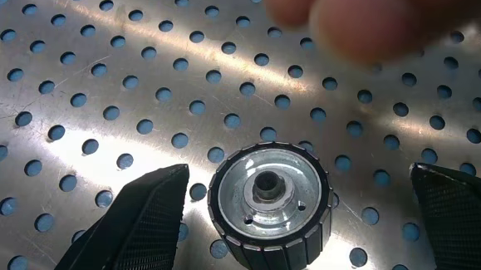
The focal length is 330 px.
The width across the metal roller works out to 35 mm.
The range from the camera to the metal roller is 92 mm.
